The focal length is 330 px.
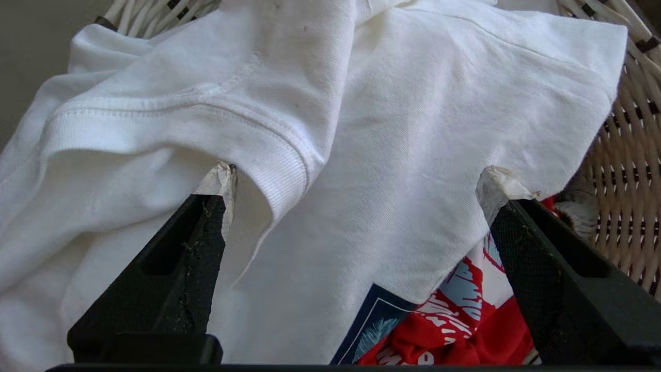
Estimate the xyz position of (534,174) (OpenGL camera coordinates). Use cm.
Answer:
(9.1, 0.6, -15.1)

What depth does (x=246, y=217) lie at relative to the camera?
13.8cm

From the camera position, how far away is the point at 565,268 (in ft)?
0.239

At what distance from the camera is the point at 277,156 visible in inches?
5.20

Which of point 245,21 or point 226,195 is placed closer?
point 226,195

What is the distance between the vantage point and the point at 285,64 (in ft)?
0.470

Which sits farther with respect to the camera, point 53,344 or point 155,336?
point 53,344

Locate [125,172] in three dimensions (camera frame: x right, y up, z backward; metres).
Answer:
(-0.090, 0.007, -0.144)

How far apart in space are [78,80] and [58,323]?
119 millimetres

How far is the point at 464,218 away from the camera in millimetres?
147

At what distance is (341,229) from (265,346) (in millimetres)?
63

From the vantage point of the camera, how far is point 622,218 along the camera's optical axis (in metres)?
0.239

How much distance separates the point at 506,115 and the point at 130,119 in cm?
17.1

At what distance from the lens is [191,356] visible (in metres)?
0.063

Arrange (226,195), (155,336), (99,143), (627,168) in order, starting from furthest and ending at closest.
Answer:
(627,168)
(99,143)
(226,195)
(155,336)

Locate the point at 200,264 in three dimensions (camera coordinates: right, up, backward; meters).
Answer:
(-0.034, -0.020, -0.086)

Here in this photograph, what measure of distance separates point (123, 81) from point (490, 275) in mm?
223

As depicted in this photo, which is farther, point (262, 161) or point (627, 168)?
point (627, 168)

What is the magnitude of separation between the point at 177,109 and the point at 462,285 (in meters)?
0.170

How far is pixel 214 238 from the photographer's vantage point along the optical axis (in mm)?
96

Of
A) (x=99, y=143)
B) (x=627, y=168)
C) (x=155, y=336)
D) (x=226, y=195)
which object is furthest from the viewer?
(x=627, y=168)

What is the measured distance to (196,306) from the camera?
84 mm

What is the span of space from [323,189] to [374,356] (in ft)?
0.285
